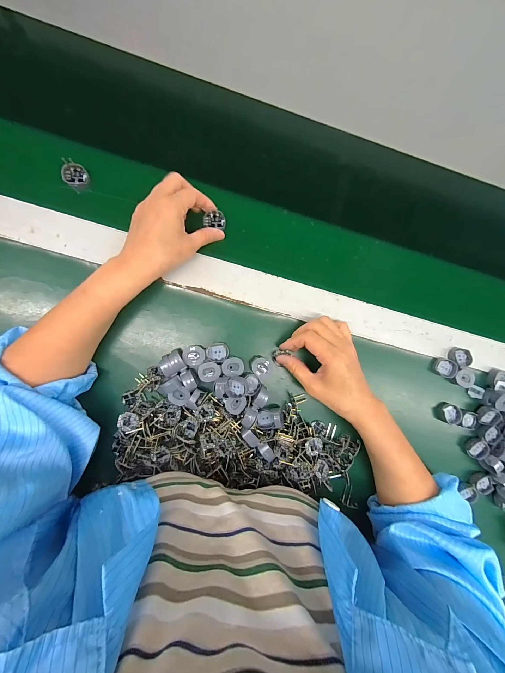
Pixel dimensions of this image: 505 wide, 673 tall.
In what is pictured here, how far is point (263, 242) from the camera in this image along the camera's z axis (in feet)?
1.251

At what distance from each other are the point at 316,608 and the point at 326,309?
30.5cm

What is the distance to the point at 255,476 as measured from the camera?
1.184 ft

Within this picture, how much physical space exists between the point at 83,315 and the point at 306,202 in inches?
22.18

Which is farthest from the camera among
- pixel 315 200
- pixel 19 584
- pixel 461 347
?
pixel 315 200

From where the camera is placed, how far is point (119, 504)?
0.254 m

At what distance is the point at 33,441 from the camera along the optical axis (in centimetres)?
24.7

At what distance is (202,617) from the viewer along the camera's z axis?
0.621 ft

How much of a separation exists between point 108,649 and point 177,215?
347 millimetres

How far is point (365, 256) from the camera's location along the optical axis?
0.399 meters

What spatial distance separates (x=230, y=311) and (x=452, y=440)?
388 millimetres

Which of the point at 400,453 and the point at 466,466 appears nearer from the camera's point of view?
the point at 400,453

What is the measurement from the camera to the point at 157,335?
35.5cm

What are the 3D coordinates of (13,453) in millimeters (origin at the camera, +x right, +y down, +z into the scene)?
(-204, 100, 233)

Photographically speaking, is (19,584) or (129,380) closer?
(19,584)

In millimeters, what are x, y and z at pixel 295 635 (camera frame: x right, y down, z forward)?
(30, 211, 191)

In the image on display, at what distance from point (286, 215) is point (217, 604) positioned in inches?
16.39

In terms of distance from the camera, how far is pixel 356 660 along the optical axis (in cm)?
16.9

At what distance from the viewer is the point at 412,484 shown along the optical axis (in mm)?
323

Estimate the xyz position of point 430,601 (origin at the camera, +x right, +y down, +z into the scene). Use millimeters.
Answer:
(146, 218, 222)

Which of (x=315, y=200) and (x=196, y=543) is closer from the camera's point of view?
(x=196, y=543)

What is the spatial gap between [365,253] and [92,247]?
0.369 metres

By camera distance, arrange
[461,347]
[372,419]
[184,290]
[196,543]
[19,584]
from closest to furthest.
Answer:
[19,584] → [196,543] → [372,419] → [184,290] → [461,347]
